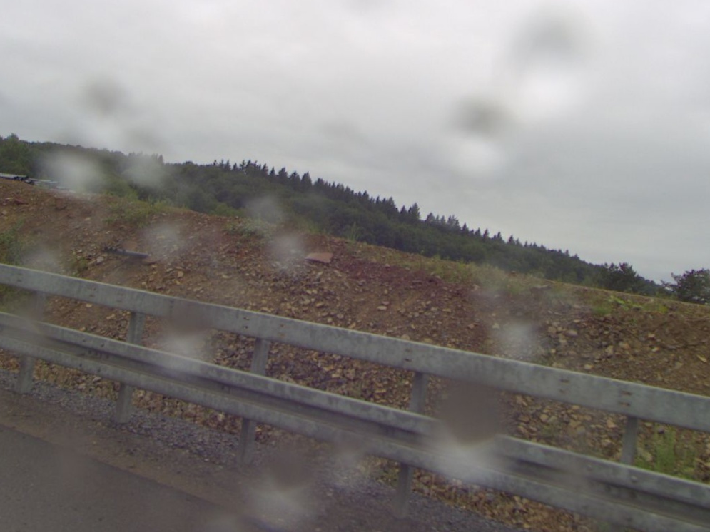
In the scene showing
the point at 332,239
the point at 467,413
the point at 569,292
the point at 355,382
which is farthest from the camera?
the point at 332,239

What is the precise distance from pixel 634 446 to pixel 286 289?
21.5 ft

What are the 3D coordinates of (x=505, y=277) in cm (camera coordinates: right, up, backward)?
(286, -20, -1357)

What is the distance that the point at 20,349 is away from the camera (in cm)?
608

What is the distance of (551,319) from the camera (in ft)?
38.0

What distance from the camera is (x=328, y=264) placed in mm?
14189

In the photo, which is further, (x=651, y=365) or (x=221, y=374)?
(x=221, y=374)

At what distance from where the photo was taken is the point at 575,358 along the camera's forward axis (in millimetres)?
10803

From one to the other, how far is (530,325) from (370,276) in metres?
3.26

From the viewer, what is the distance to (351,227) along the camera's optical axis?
14494 mm

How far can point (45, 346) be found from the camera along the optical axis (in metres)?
5.98

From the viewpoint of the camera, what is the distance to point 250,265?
1415 cm

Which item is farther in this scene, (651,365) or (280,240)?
(280,240)

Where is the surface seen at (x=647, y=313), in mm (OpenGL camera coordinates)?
(4594, -720, -11276)

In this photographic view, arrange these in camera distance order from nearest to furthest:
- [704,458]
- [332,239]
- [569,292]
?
[704,458] < [569,292] < [332,239]

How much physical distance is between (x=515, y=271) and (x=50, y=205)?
1254 cm

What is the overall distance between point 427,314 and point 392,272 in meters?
1.69

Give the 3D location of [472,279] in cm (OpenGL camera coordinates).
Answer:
(220, -24, -1331)

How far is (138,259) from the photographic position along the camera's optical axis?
15.0 m

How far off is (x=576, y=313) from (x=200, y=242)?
809 centimetres

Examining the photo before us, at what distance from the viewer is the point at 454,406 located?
33.3 feet

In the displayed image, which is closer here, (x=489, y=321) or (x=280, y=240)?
(x=489, y=321)

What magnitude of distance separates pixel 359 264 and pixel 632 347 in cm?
543
